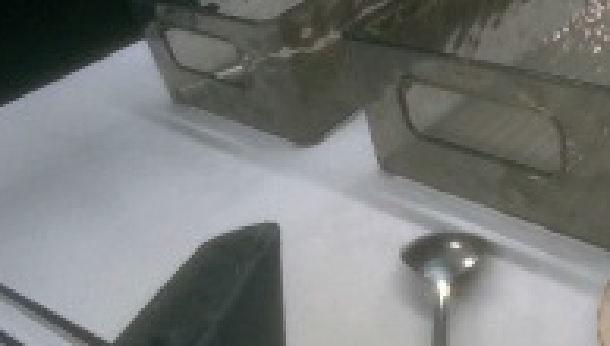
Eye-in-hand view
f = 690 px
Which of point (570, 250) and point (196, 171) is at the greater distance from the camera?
point (196, 171)
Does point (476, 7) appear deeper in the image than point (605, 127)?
Yes
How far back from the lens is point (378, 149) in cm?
34.9
